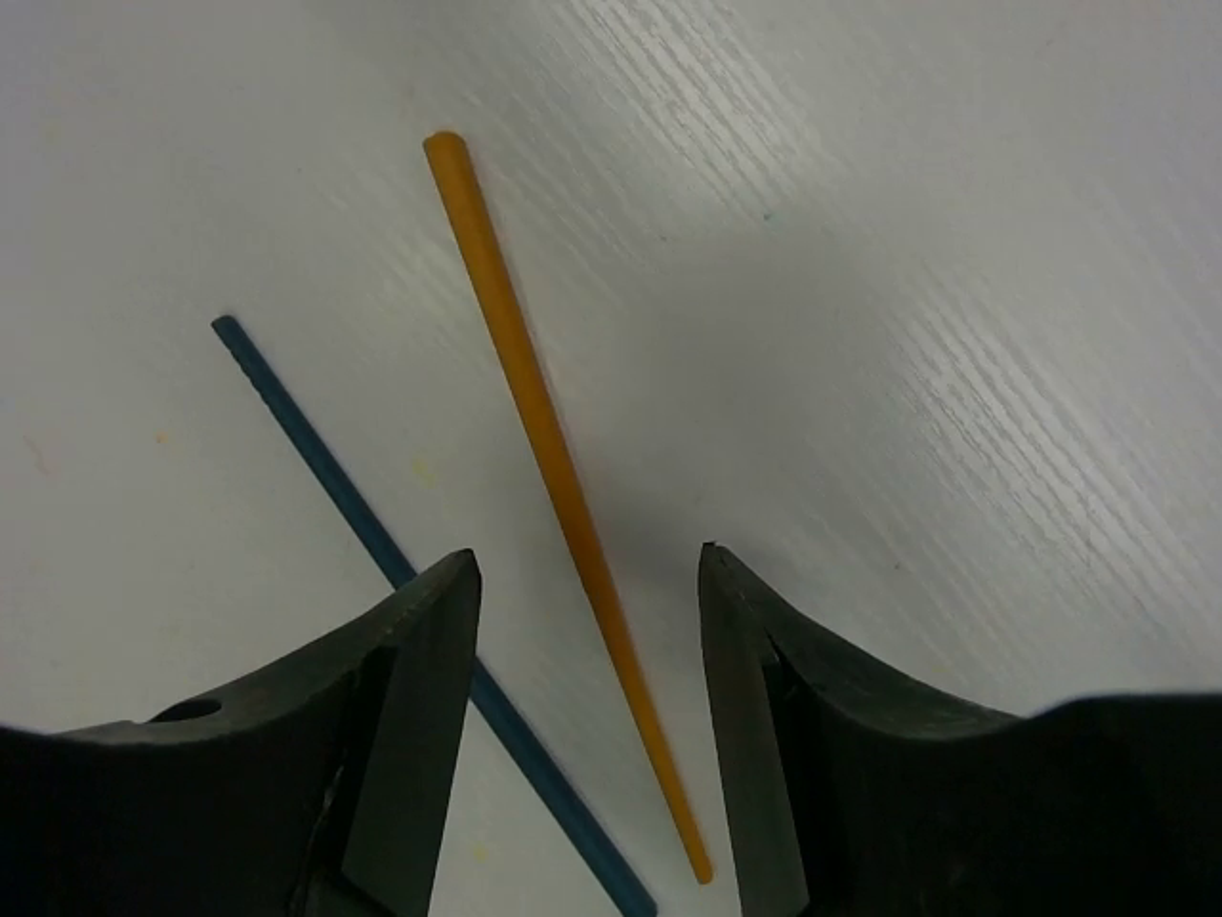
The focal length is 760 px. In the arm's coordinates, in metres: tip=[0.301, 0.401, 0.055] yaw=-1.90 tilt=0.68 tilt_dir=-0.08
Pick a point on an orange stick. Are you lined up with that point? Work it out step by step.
Orange stick: pixel (556, 469)
Where the gripper would land, going straight down: (610, 529)
Error right in the picture ≈ -0.011 m
Error up in the picture ≈ 0.014 m
Picture right, in the arm's axes = (cos(yaw), sin(yaw)) = (cos(-1.90), sin(-1.90)) = (-0.323, -0.946)
Picture up, in the arm's axes = (-sin(yaw), cos(yaw)) = (0.946, -0.323)
Move = error right × picture right + error up × picture up = -0.011 × (-0.323, -0.946) + 0.014 × (0.946, -0.323) = (0.017, 0.006) m
Goal = tip + move = (0.301, 0.401) + (0.017, 0.006) = (0.318, 0.407) m
Distance to move = √(0.017² + 0.006²) = 0.018 m
Lined up (within 0.02 m)? 0.018 < 0.02, so yes
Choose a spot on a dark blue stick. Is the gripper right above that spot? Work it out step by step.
Dark blue stick: pixel (289, 409)
Where the gripper would land, going straight down: (610, 529)
Error right in the picture ≈ -0.075 m
Error up in the picture ≈ 0.026 m
Picture right, in the arm's axes = (cos(yaw), sin(yaw)) = (cos(-1.90), sin(-1.90)) = (-0.323, -0.946)
Picture up, in the arm's axes = (-sin(yaw), cos(yaw)) = (0.946, -0.323)
Move = error right × picture right + error up × picture up = -0.075 × (-0.323, -0.946) + 0.026 × (0.946, -0.323) = (0.049, 0.063) m
Goal = tip + move = (0.301, 0.401) + (0.049, 0.063) = (0.350, 0.464) m
Distance to move = √(0.049² + 0.063²) = 0.080 m
Lined up (within 0.02 m)? 0.080 ≥ 0.02, so no
